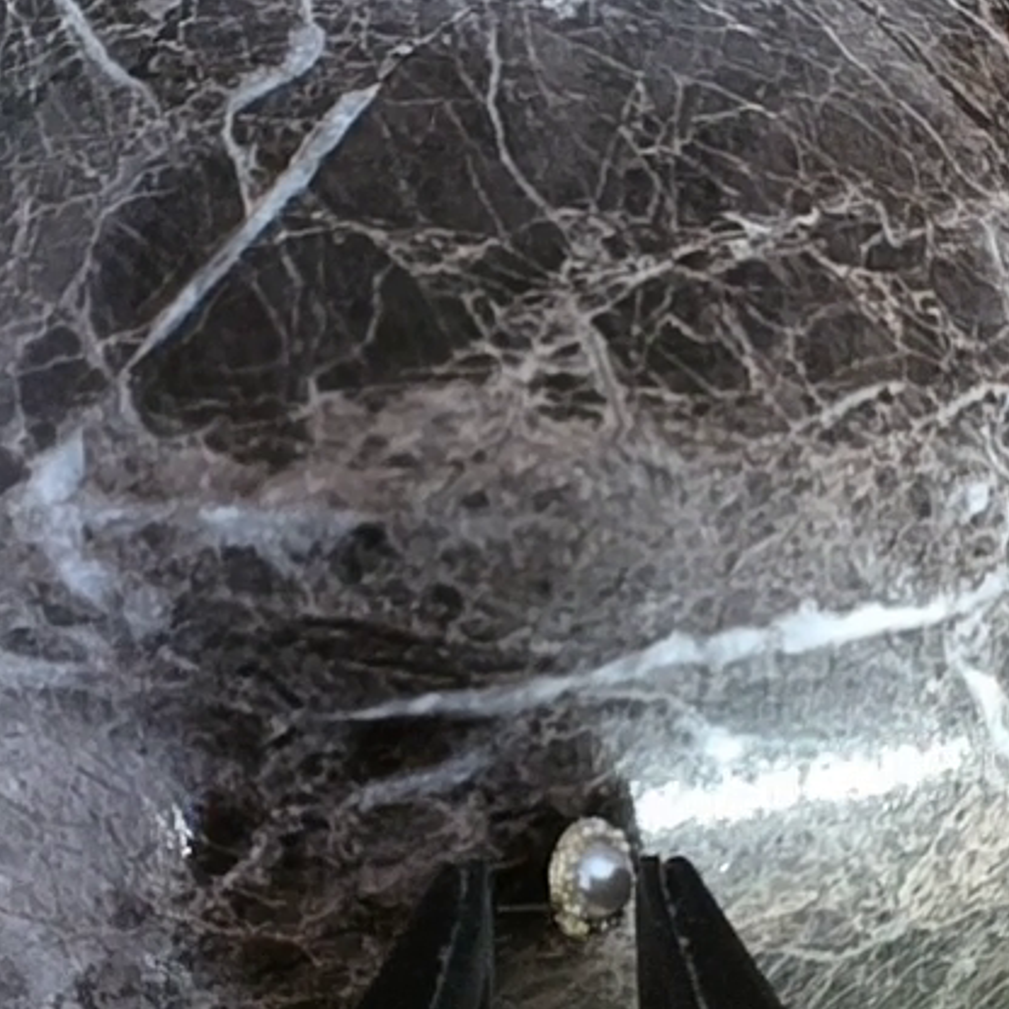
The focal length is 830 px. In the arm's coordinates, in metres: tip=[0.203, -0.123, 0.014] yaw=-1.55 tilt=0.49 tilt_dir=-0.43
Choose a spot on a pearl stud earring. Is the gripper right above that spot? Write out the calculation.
Pearl stud earring: pixel (593, 876)
Spot straight below the gripper: (567, 895)
Error right in the image: about 0.003 m
Error up in the image: about 0.004 m
Image right, in the arm's axes = (cos(yaw), sin(yaw)) = (cos(-1.55), sin(-1.55)) = (0.021, -1.000)
Image up, in the arm's axes = (-sin(yaw), cos(yaw)) = (1.000, 0.021)
Move = error right * image right + error up * image up = 0.003 * (0.021, -1.000) + 0.004 * (1.000, 0.021) = (0.004, -0.003) m
Goal = tip + move = (0.203, -0.123) + (0.004, -0.003) = (0.207, -0.126) m
Length of the move = sqrt(0.004^2 + (-0.003)^2) = 0.005 m
Lined up (within 0.02 m)? 0.005 < 0.02, so yes
